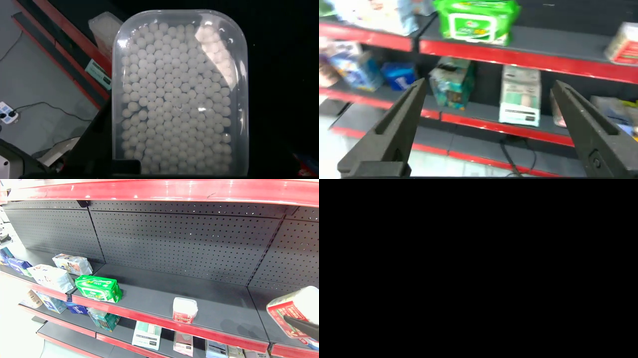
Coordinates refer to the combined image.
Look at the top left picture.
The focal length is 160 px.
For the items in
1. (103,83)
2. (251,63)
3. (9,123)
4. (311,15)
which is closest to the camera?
(311,15)

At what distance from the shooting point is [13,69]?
1.412 meters

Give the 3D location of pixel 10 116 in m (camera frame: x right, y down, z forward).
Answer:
(-1.145, 0.208, 1.257)

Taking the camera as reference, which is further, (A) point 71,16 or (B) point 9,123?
(B) point 9,123

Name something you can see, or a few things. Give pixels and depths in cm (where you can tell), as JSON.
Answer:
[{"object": "grey floor", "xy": [45, 74], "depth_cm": 142.4}, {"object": "black cable", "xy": [39, 103]}]

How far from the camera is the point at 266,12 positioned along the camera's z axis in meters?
0.351

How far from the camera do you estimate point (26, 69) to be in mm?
1425

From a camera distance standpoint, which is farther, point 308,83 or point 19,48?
point 19,48

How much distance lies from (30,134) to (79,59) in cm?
84.4

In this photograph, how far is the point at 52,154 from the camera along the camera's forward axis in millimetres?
975

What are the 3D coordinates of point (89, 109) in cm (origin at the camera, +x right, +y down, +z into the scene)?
(-56.8, 16.3, 133.6)

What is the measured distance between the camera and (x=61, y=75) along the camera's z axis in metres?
1.435

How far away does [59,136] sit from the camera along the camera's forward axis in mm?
1244

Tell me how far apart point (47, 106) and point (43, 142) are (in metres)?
0.283

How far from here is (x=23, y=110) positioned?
130.8 cm

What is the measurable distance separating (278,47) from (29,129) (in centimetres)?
161.3

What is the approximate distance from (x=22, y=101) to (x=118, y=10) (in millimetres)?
1320

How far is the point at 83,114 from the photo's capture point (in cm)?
131.4
